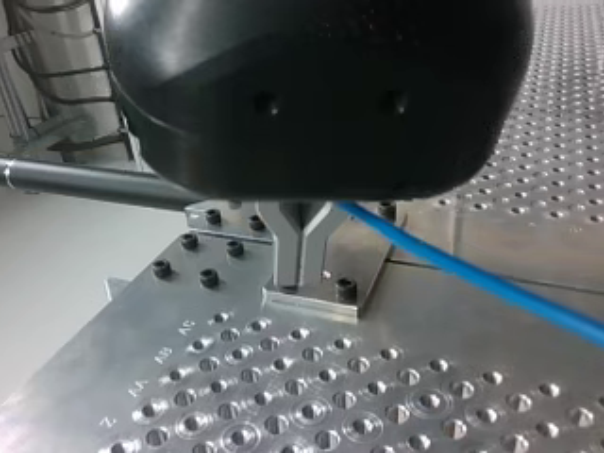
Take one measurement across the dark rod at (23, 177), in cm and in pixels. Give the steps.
Actual size ≈ 2.8 cm
Edges: (22, 190), (26, 160)
Apparent size = √((26 - 22)² + (190 - 160)²) = 30 px
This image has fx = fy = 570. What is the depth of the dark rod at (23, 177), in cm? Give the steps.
Distance = focal length × actual size / apparent size = 570 × 2.8 / 30 = 53.2 cm
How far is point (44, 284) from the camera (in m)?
1.57
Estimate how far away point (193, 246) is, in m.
0.33
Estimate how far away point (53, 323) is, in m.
1.42
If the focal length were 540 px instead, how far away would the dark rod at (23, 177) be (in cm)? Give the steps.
Distance = focal length × actual size / apparent size = 540 × 2.8 / 30 = 50.4 cm
